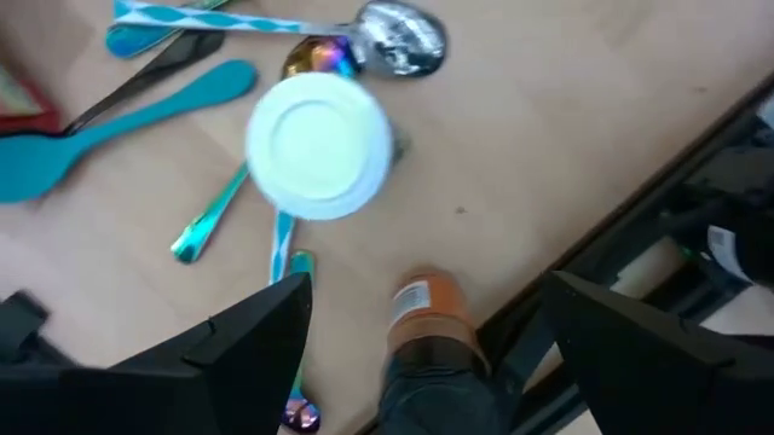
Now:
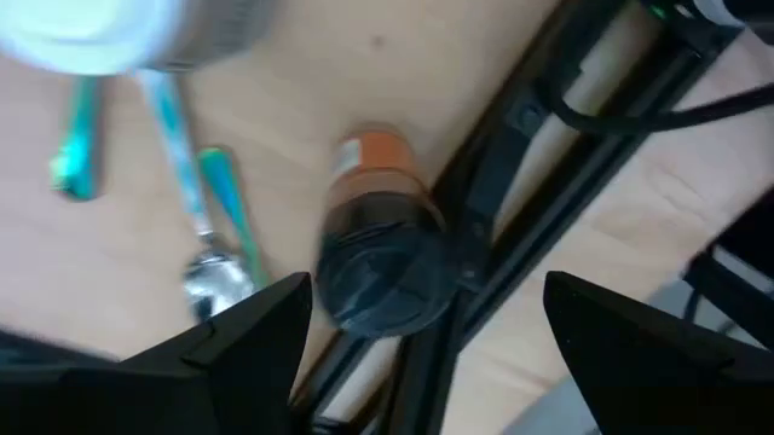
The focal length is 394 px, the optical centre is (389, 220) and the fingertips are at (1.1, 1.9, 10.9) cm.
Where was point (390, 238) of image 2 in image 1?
[452, 380]
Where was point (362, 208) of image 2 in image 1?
[431, 349]
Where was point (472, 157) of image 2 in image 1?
[518, 320]
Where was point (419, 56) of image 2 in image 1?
[489, 228]
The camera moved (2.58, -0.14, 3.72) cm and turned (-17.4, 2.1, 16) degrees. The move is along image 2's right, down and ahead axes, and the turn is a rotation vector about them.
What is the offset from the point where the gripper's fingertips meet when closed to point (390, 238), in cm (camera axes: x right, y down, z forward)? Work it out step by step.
Same point in image 1: (452, 380)
Lens distortion: small
With the camera's turn undone = (452, 380) rotated by (17.4, -2.1, -16) degrees = (457, 234)
Disparity in x = 457 - 390 = 67 px
Pixels from centre = 457 - 389 = 68 px
Depth = (focal length × move right - pixels from centre × move ahead) / disparity = (394 × 2.58 - 68 × 3.72) / 67 = (1016.52 - 252.96) / 67 = 763.56 / 67 = 11.4 cm
Right of the camera = (x - centre x) × depth / focal length = (390 - 389) × 11.4 / 394 = 0.0 cm
Down from the camera = (y - centre y) × depth / focal length = (238 - 220) × 11.4 / 394 = 0.5 cm
Offset = (right, down, depth) - fingertips = (0.0, 0.5, 11.4) - (1.1, 1.9, 10.9) = (-1.1, -1.4, 0.5) cm
Is that point where the fingertips would close? maybe
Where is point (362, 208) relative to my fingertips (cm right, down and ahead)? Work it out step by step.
Same point in image 1: (431, 349)
Lens distortion: small
With the camera's turn undone = (431, 349) rotated by (17.4, -2.1, -16) degrees = (431, 213)
Disparity in x = 431 - 362 = 69 px
Pixels from centre = 431 - 389 = 42 px
Depth = (focal length × move right - pixels from centre × move ahead) / disparity = (394 × 2.58 - 42 × 3.72) / 69 = (1016.52 - 156.24) / 69 = 860.28 / 69 = 12.5 cm
Right of the camera = (x - centre x) × depth / focal length = (362 - 389) × 12.5 / 394 = -0.9 cm
Down from the camera = (y - centre y) × depth / focal length = (208 - 220) × 12.5 / 394 = -0.4 cm
Offset = (right, down, depth) - fingertips = (-0.9, -0.4, 12.5) - (1.1, 1.9, 10.9) = (-2.0, -2.3, 1.6) cm
Is that point where the fingertips would close? no
